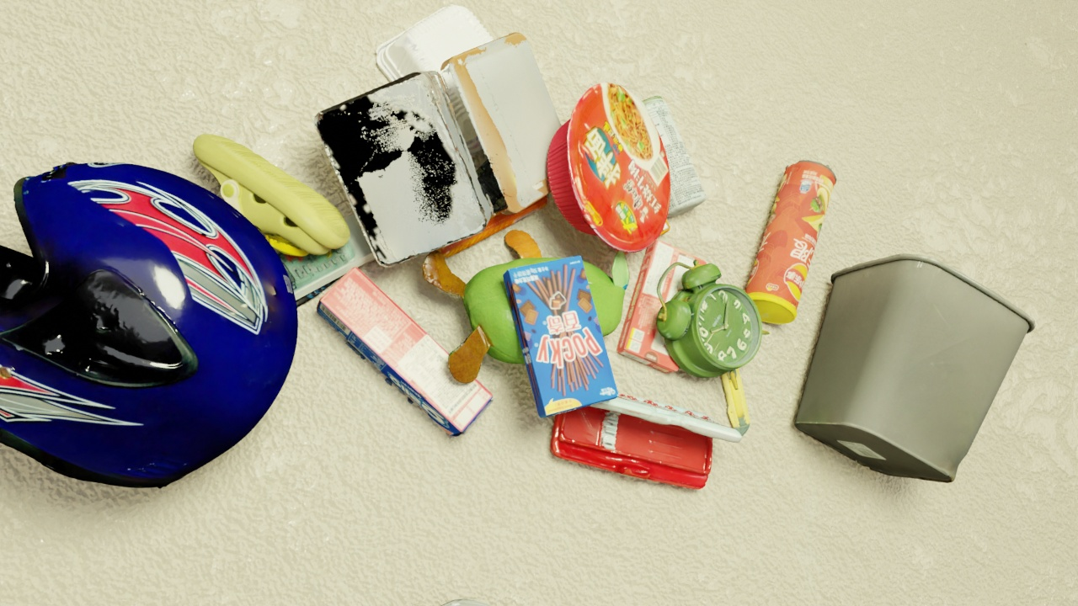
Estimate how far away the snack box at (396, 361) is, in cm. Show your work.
Opposite edges: (332, 285), (474, 419)
Real span: about 21.1 cm
Span in pixels = sqrt((474 - 332)^2 + (419 - 285)^2) = 195 px
Focal length: about 770 px
Distance = focal length * real span / span in pixels = 770 * 21.1 / 195 = 83.3 cm
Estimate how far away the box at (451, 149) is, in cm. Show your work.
Opposite edges: (347, 195), (554, 106)
Real span: about 24.3 cm
Span in pixels = sqrt((554 - 347)^2 + (195 - 106)^2) = 225 px
Distance = focal length * real span / span in pixels = 770 * 24.3 / 225 = 83.2 cm
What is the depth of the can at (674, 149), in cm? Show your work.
Opposite edges: (660, 96), (686, 211)
Real span: about 15.1 cm
Span in pixels = sqrt((686 - 660)^2 + (211 - 96)^2) = 118 px
Distance = focal length * real span / span in pixels = 770 * 15.1 / 118 = 98.5 cm
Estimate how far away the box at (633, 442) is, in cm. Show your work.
Opposite edges: (554, 417), (712, 456)
Real span: about 18.5 cm
Span in pixels = sqrt((712 - 554)^2 + (456 - 417)^2) = 163 px
Distance = focal length * real span / span in pixels = 770 * 18.5 / 163 = 87.4 cm
